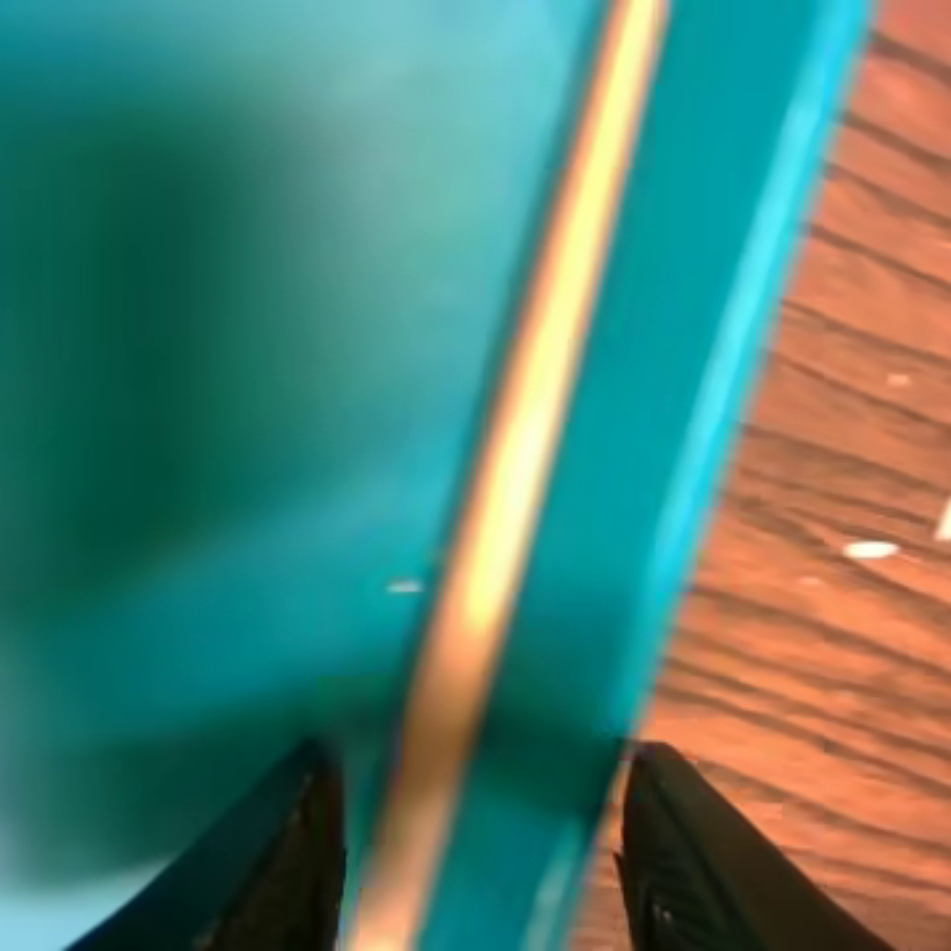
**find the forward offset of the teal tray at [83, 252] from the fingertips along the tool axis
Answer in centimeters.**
0.8

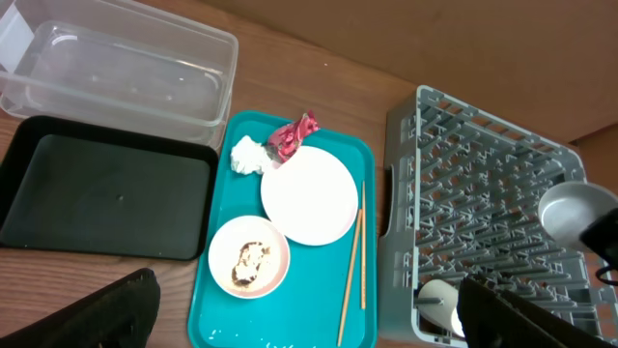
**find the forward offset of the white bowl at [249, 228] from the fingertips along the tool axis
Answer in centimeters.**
33.4

